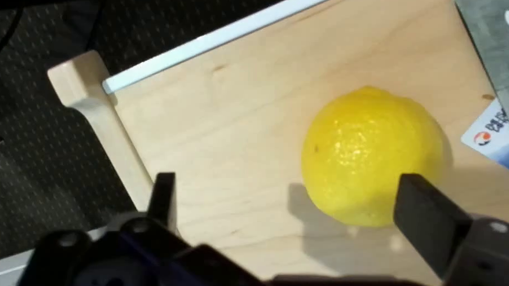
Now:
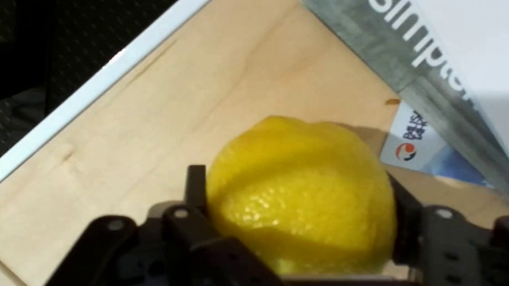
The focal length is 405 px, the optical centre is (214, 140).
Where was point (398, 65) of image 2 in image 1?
[505, 70]
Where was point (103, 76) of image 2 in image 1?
[273, 12]
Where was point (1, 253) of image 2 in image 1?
[132, 130]
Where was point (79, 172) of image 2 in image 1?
[221, 83]
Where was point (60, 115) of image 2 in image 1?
[225, 33]
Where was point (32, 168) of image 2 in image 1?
[186, 69]
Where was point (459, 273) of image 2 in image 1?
on the gripper
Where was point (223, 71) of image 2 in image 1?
[369, 36]
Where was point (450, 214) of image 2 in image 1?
on the gripper
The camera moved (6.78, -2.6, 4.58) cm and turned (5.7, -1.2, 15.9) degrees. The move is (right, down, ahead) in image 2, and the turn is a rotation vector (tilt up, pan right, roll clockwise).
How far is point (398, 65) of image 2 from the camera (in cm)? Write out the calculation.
Same point in image 1: (505, 70)
Lens distortion: small
Corrected for the turn = (505, 70) rotated by (-5.7, 1.2, -15.9) degrees = (487, 32)
Disparity in x = 487 - 398 = 89 px
Pixels from centre = 487 - 214 = 273 px
Depth = (focal length * move right - pixels from centre * move ahead) / disparity = (405 * 6.78 - 273 * 4.58) / 89 = (2745.9 - 1250.34) / 89 = 1495.56 / 89 = 16.8 cm
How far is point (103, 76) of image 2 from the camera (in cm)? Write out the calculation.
Same point in image 1: (273, 12)
Lens distortion: small
Corrected for the turn = (273, 12) rotated by (-5.7, 1.2, -15.9) degrees = (249, 42)
Disparity in x = 249 - 103 = 146 px
Pixels from centre = 249 - 214 = 35 px
Depth = (focal length * move right - pixels from centre * move ahead) / disparity = (405 * 6.78 - 35 * 4.58) / 146 = (2745.9 - 160.3) / 146 = 2585.6 / 146 = 17.7 cm
